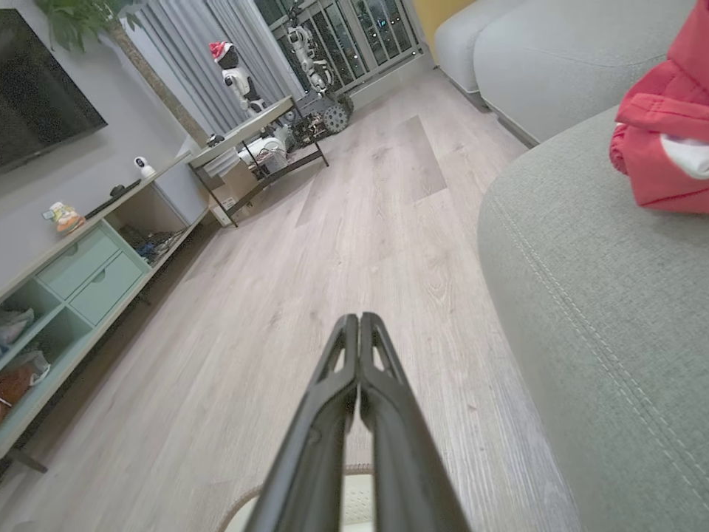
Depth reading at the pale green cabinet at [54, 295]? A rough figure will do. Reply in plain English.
I'd say 143 centimeters.

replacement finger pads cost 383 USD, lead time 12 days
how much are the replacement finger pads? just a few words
383 USD

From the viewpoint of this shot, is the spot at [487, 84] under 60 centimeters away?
No.

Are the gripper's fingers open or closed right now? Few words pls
closed, or nearly so

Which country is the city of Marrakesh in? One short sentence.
Marrakesh is in Morocco.

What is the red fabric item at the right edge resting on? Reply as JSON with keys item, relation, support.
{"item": "red fabric item", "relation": "on", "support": "grey sofa"}

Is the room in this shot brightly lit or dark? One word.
Bright

